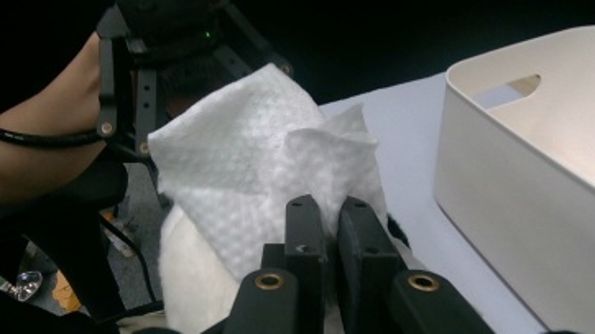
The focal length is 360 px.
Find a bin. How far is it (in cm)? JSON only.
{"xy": [549, 173], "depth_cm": 22.2}
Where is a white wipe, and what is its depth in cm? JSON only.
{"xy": [262, 180], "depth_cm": 11.7}
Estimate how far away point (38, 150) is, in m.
0.34
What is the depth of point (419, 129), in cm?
50.0
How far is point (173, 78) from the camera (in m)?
0.19
